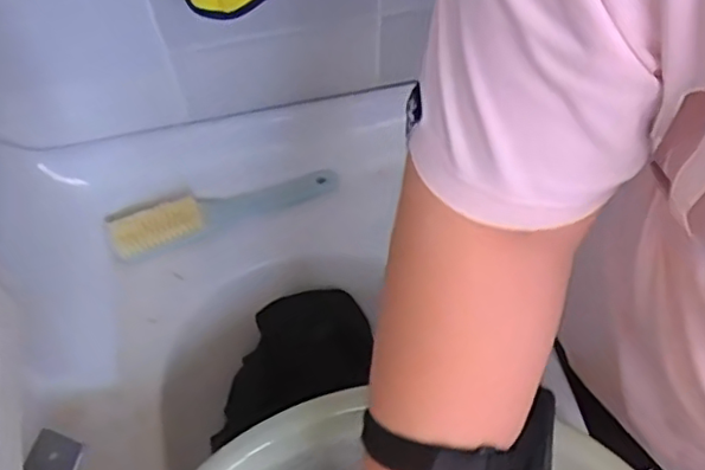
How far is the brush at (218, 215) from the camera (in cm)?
76.6
